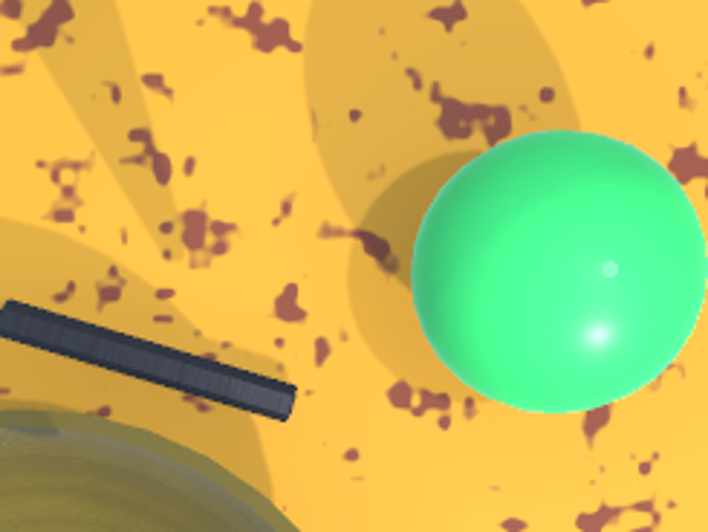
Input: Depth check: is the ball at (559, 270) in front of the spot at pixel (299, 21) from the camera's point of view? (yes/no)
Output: yes
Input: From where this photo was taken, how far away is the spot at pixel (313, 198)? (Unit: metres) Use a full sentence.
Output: The spot at pixel (313, 198) is at a depth of 0.190 m.
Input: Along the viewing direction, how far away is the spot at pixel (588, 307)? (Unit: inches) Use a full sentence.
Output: The distance between the lens and the spot at pixel (588, 307) is 5.8 in.
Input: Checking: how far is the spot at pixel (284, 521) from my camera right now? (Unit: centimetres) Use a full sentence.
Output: From the lens, the spot at pixel (284, 521) is about 15.5 cm away.
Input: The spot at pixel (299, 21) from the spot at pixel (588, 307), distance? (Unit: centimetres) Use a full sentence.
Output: The actual distance between the spot at pixel (299, 21) and the spot at pixel (588, 307) is close to 8.4 cm.
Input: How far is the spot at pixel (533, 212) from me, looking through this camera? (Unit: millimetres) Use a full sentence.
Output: The range from the camera to the spot at pixel (533, 212) is 149 mm.
